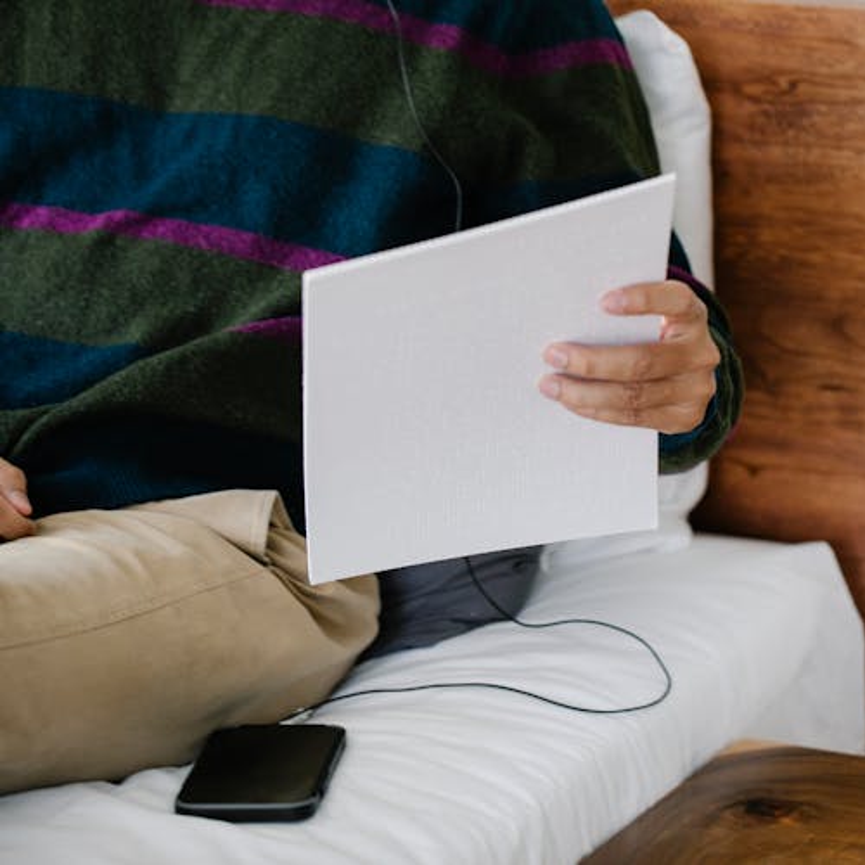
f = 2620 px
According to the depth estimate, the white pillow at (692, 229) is 2.0m from the camera.
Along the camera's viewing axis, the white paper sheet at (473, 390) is 1.6m out.
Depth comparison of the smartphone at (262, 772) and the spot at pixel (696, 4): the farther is the spot at pixel (696, 4).
